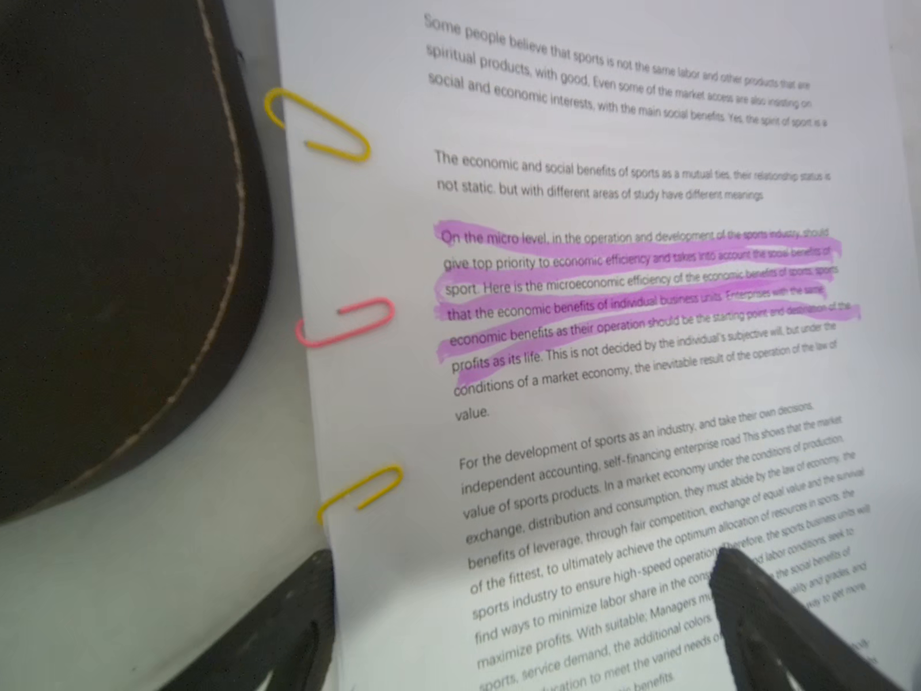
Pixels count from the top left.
Question: From the wrist camera's view, if the gripper slides right, is it moving away from or toward the yellow clip @ [276, 92]?
Answer: away from

Question: Would the pink clip @ [299, 327] survive a crop that discards everything to the right of the gripper?
Answer: yes

Question: After flipping this image so top swaps with bottom, is the pink clip @ [299, 327] on the right or left?
Answer: left

